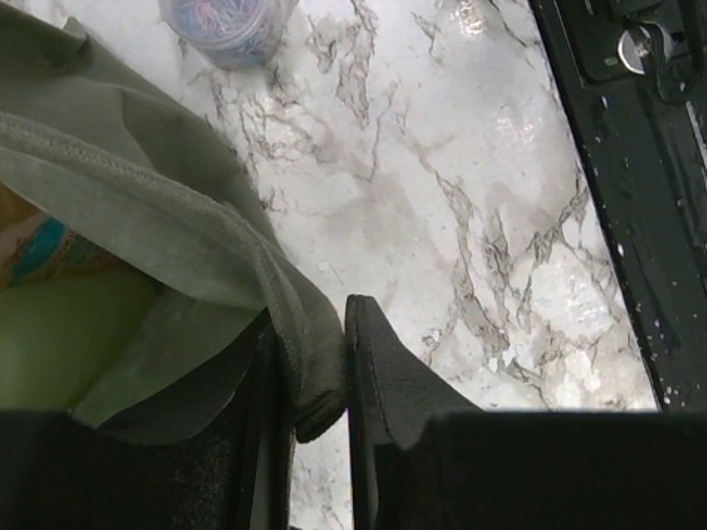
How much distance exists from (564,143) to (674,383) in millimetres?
155

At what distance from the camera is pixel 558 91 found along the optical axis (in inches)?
13.33

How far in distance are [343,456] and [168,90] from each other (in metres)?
0.252

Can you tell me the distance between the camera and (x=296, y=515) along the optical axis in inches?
14.59

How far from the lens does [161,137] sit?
318 mm

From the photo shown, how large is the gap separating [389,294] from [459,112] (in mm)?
117

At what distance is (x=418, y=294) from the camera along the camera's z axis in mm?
354

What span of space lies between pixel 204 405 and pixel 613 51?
13.10 inches

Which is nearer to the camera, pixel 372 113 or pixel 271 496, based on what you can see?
pixel 271 496

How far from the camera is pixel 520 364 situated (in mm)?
352

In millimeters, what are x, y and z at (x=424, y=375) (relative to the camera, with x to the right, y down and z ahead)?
(11, 17, 94)

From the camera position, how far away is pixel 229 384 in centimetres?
8.9

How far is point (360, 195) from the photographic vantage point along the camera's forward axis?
353 mm

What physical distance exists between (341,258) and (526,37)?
0.171 m

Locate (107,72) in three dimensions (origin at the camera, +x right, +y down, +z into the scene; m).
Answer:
(-0.148, -0.116, 0.343)

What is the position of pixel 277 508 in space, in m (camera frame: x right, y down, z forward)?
(-0.013, 0.042, 0.102)

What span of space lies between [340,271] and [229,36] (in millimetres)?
148

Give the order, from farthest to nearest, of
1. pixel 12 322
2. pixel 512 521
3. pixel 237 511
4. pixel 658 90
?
pixel 658 90, pixel 12 322, pixel 237 511, pixel 512 521

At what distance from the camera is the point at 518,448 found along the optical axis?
3.3cm

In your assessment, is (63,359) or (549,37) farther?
(549,37)

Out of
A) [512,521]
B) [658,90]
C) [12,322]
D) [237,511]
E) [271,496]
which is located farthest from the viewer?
[658,90]

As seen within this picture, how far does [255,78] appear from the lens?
35.4cm

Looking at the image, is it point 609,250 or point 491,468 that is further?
point 609,250
